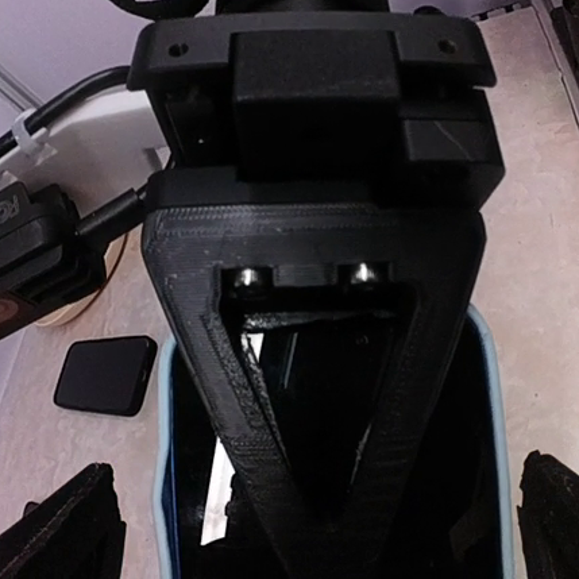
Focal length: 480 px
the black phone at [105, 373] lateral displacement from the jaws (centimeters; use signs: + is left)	+19.7
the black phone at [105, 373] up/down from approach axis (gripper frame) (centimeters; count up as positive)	-19.6
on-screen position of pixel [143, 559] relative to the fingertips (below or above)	below
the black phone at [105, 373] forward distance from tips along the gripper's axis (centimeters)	26.4
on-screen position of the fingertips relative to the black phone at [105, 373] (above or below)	below
